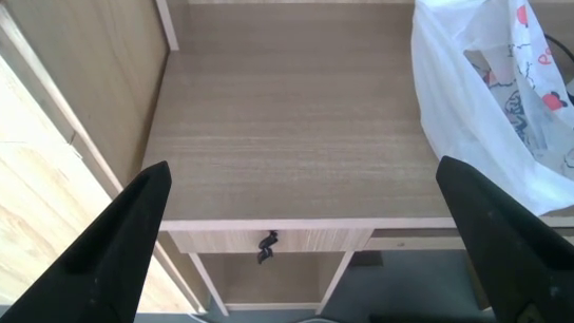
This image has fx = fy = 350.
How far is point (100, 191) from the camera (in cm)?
41.7
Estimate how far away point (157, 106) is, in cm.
52.8
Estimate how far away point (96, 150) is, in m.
0.382
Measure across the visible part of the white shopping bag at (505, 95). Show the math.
Actual size: about 20.8 cm
Edge pixels: (425, 133), (558, 72)
Size in pixels = sqrt((558 - 425)^2 + (133 - 72)^2) = 146 px
